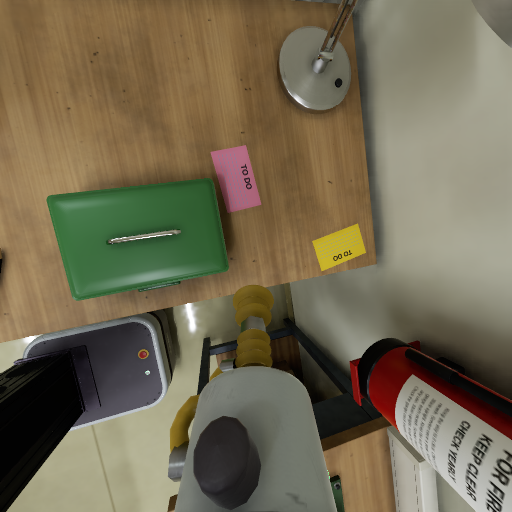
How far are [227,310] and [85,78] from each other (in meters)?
1.162

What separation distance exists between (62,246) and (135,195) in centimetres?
13.0

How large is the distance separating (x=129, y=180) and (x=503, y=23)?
1.547ft

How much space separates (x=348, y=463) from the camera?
531 mm

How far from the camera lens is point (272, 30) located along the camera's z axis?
1.377 ft

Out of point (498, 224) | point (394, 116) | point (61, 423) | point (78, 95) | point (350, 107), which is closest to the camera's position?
point (498, 224)

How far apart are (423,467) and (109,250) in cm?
80.6

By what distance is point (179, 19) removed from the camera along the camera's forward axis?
0.384 metres

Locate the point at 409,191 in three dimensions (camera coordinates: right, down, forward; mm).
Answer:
(323, -136, 421)

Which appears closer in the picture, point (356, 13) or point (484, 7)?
point (484, 7)

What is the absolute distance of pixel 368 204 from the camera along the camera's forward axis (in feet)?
1.616

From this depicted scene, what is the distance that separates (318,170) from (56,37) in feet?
1.758

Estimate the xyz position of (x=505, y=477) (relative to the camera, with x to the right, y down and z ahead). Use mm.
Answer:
(267, 237, 214)

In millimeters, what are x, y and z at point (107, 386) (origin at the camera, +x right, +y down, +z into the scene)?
(-708, 622, 953)

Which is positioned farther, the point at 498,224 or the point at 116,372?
the point at 116,372

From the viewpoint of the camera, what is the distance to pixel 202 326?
4.178 feet

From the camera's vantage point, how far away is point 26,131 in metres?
0.348

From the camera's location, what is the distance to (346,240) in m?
0.484

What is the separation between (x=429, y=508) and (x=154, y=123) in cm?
105.7

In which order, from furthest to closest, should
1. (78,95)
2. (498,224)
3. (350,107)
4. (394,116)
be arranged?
1. (350,107)
2. (394,116)
3. (78,95)
4. (498,224)

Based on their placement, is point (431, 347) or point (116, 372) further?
point (116, 372)

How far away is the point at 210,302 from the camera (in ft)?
4.179

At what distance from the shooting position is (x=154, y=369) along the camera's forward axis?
0.991 metres
